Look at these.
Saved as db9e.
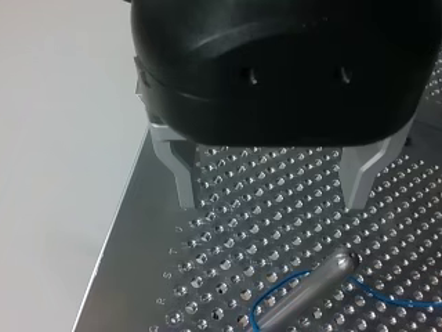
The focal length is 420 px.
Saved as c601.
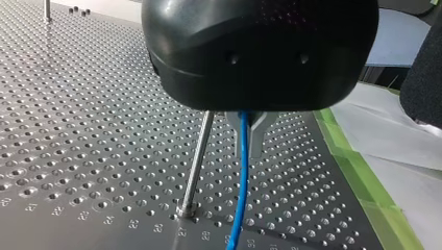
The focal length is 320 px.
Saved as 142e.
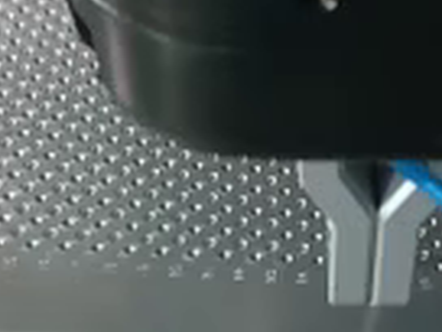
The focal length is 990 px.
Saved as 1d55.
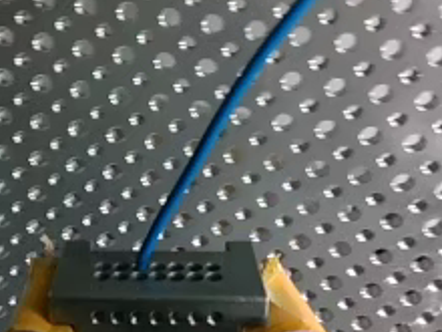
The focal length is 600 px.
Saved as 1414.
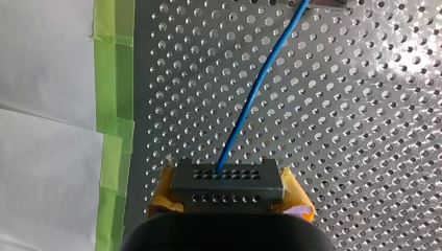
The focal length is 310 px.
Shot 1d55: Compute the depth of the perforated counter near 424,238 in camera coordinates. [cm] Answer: 31.1 cm.
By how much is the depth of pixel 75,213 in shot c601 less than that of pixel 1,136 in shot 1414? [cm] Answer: 19.8 cm.
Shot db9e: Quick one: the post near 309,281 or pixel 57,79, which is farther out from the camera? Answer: Pixel 57,79.
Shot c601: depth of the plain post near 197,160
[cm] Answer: 25.5 cm.
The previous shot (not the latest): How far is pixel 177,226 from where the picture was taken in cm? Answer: 31.7 cm.
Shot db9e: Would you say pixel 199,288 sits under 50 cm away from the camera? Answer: Yes.
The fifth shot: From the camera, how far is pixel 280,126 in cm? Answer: 37.9 cm.
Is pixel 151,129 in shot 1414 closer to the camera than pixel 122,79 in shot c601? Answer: Yes.
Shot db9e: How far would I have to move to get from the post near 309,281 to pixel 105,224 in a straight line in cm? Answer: 19.1 cm.
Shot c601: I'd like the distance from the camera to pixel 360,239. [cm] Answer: 31.1 cm.
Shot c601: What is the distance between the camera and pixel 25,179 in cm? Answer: 27.3 cm.
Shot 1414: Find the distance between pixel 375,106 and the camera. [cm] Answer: 35.6 cm.
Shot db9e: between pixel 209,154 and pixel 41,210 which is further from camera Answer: Pixel 209,154.
